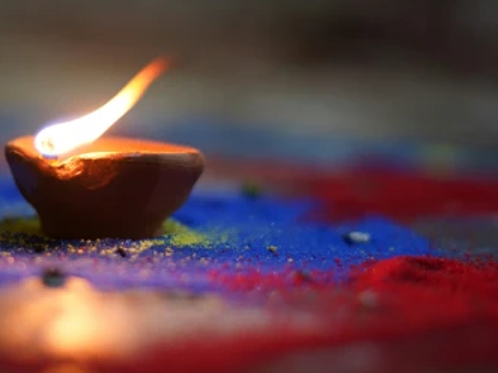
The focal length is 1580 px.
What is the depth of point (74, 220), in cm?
50.6
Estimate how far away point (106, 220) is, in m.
0.51
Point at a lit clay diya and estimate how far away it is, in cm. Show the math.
Position in the image: (104, 173)
Endpoints: (15, 181), (203, 164)
Span in the image = √((203 − 15)² + (181 − 164)²) = 189 px
Real span ≈ 6.0 cm
Depth = focal length × real span / span in the image = 1580 × 6.0 / 189 = 50.2 cm
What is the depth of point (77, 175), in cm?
49.4
